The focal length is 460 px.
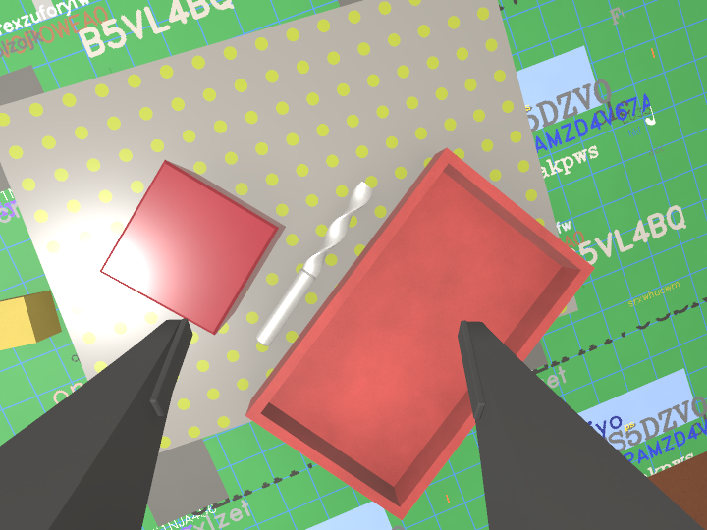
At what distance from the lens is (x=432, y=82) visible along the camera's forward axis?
27.2 cm

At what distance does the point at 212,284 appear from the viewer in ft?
0.699

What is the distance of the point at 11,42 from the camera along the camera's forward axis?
0.822ft

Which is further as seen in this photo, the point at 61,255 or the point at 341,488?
the point at 341,488

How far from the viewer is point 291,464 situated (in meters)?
0.287

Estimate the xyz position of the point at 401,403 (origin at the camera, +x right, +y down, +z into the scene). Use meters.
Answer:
(0.030, 0.087, 0.286)

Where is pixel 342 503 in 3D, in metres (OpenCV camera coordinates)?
(-0.007, 0.152, 0.292)

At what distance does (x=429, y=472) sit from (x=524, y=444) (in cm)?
20.2

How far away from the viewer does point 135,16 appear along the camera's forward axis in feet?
0.836

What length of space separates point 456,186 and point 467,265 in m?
0.048

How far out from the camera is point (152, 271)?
0.689 feet

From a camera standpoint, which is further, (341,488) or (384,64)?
(341,488)

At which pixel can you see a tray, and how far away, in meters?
(404, 332), 0.281 meters

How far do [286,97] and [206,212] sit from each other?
0.096 m

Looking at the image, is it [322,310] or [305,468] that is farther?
[305,468]

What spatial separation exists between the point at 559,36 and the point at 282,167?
18.5 cm

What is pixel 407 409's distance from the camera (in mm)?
286

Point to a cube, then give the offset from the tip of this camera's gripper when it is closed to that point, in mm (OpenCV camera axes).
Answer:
(192, 247), offset (-66, -25, 84)

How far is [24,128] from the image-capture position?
25.4 centimetres
